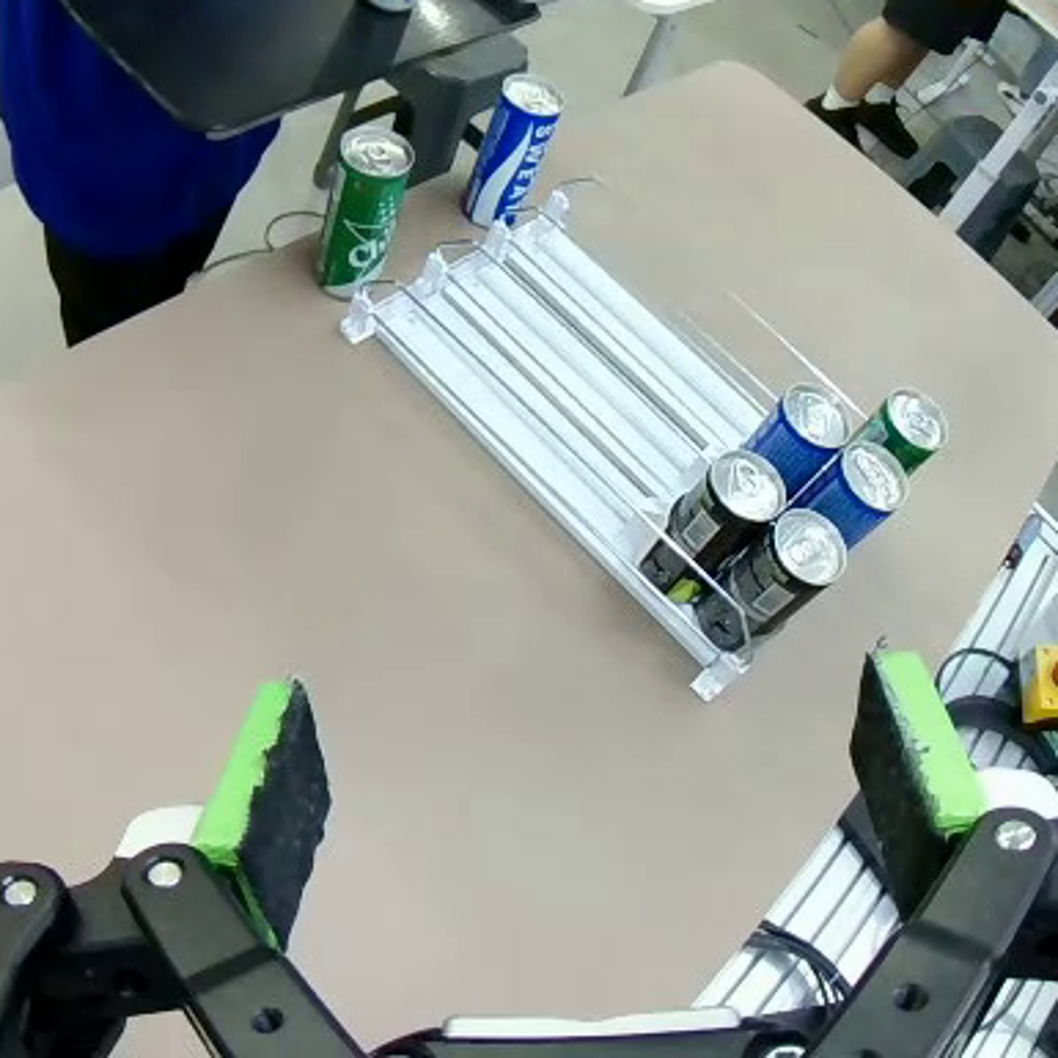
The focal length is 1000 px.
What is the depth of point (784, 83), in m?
3.05
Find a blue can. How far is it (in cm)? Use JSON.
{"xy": [803, 432], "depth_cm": 61.9}
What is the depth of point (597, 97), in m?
2.64
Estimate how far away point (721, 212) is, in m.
0.97
